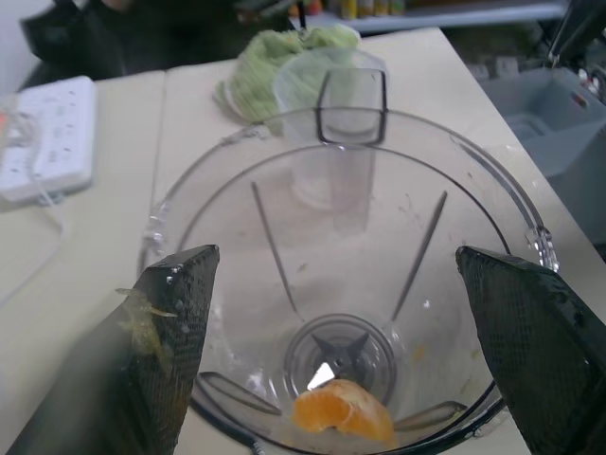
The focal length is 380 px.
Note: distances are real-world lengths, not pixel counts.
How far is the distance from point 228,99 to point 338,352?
0.338 meters

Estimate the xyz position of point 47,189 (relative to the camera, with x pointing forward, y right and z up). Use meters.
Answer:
(0.382, -0.266, 0.041)

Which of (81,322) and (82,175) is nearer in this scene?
(81,322)

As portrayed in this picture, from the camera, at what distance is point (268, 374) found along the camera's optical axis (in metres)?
0.259

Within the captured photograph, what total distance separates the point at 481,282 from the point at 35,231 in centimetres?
41.2

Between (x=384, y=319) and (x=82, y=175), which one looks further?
(x=82, y=175)

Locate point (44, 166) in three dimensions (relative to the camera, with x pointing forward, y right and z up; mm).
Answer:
(386, -272, 66)

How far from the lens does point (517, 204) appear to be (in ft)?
0.434

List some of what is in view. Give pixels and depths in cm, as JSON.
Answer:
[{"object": "dark blades", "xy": [338, 354], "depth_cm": 26.3}]

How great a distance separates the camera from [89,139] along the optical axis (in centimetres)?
41.1

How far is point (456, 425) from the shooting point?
0.297 feet

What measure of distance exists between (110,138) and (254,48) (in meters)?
0.203

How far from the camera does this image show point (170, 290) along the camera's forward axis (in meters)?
0.068

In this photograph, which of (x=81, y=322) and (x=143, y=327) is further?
(x=81, y=322)

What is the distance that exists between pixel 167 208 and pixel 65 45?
963mm

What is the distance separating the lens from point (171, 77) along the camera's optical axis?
1.645 feet

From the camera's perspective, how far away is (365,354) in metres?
0.261

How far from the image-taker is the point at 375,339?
26.6 centimetres
